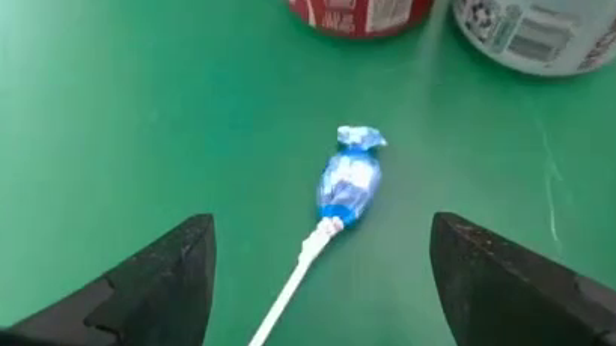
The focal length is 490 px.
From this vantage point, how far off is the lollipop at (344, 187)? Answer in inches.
~6.3 in
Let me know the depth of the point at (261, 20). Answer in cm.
~20.7 cm
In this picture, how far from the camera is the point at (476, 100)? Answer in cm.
~18.7 cm
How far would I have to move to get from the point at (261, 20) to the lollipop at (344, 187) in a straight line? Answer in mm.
~90 mm
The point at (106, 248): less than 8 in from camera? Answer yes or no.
Yes
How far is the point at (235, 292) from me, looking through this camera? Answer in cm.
~16.1 cm
